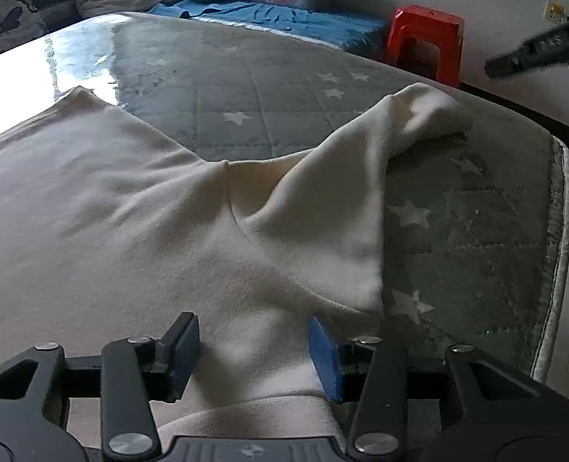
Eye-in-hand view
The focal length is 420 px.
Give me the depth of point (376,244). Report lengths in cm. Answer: Roughly 20.3 cm from the viewpoint.
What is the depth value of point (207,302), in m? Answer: The camera is 0.175 m from point (207,302).
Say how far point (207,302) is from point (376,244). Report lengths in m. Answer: Approximately 0.086 m.
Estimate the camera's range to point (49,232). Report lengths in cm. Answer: Approximately 20.2 cm.
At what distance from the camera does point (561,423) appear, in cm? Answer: Point (561,423) sits about 5.9 cm away.
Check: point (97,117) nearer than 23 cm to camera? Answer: nope
